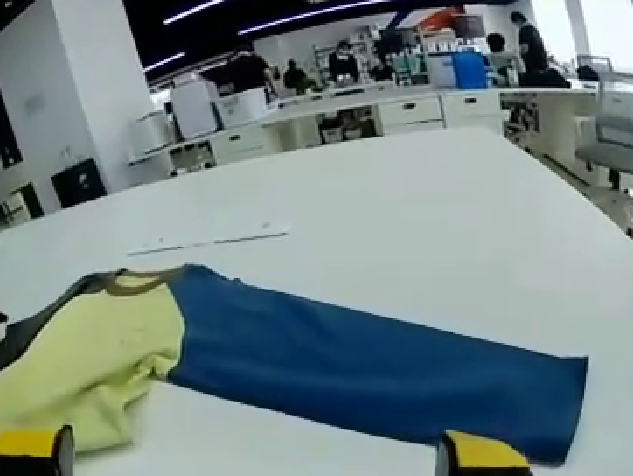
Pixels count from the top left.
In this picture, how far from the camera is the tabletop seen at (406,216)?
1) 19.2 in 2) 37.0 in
1) 19.2 in
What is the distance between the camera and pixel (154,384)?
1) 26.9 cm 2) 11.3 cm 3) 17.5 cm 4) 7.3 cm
1) 26.9 cm
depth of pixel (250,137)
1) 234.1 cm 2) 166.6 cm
1) 234.1 cm
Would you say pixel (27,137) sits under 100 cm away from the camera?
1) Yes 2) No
2) No
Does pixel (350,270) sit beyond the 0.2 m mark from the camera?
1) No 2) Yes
2) Yes
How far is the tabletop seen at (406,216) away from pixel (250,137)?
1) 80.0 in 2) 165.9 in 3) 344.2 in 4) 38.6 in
1) 80.0 in
